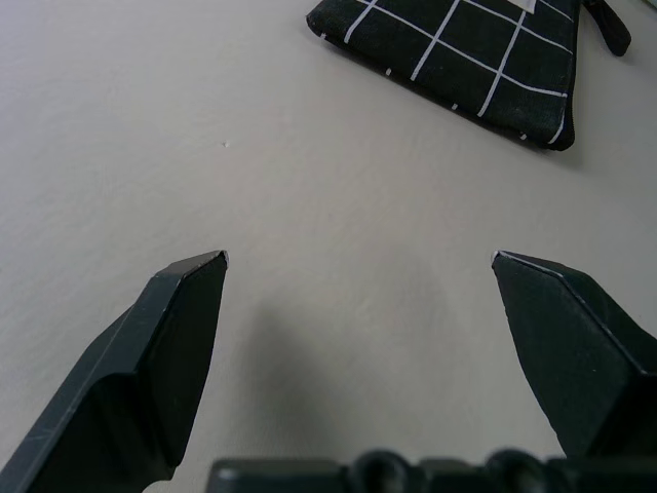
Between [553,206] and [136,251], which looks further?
[553,206]

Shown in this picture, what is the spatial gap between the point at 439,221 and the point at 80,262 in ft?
0.40

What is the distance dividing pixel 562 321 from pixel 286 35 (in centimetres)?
16.3

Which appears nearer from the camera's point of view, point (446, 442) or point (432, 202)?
point (446, 442)

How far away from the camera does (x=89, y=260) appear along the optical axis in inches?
4.42

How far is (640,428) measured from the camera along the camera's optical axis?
2.37 inches

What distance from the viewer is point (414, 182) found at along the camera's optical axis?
0.529 feet

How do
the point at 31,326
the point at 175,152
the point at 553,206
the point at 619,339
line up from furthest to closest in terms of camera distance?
the point at 553,206
the point at 175,152
the point at 31,326
the point at 619,339

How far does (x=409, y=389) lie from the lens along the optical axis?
0.12 m

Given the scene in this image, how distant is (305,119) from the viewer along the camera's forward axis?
6.31 inches

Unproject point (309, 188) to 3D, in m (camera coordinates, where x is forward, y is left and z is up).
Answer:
(0.146, 0.006, 0.023)

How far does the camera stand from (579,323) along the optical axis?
70 mm

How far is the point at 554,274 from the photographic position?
3.05 inches

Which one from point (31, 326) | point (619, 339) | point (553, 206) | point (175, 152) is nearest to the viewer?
point (619, 339)

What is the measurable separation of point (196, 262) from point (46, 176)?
0.216 ft

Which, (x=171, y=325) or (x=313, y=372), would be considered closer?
(x=171, y=325)

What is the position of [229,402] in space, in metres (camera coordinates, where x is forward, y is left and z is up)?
(0.104, 0.025, -0.039)

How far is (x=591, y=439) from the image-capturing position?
65 millimetres

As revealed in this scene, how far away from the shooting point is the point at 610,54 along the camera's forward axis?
0.808 feet

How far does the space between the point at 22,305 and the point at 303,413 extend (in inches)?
3.05

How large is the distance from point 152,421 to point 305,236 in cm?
8.1

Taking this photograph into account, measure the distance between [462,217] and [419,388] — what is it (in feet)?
0.23

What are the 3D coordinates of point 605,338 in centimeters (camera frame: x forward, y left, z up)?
(6.4, -4.5, -1.4)
